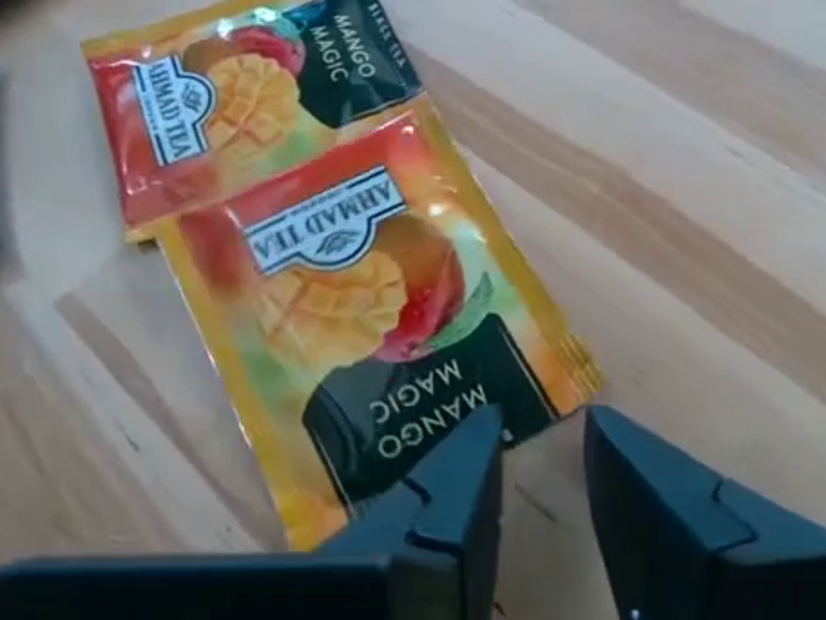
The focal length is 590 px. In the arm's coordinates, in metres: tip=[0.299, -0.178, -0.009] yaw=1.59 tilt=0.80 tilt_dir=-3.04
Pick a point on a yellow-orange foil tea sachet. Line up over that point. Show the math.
Yellow-orange foil tea sachet: pixel (379, 318)
Spot straight below the gripper: (552, 431)
Error right in the picture ~ -0.034 m
Error up in the picture ~ 0.024 m
Picture right, in the arm's axes = (cos(yaw), sin(yaw)) = (cos(1.59), sin(1.59)) = (-0.019, 1.000)
Picture up, in the arm's axes = (-sin(yaw), cos(yaw)) = (-1.000, -0.019)
Move = error right * picture right + error up * picture up = -0.034 * (-0.019, 1.000) + 0.024 * (-1.000, -0.019) = (-0.023, -0.034) m
New position = tip + move = (0.299, -0.178) + (-0.023, -0.034) = (0.276, -0.212) m
Length of the move = sqrt((-0.023)**2 + (-0.034)**2) = 0.041 m
Lined up before the move (within 0.02 m)? 0.041 >= 0.02, so no
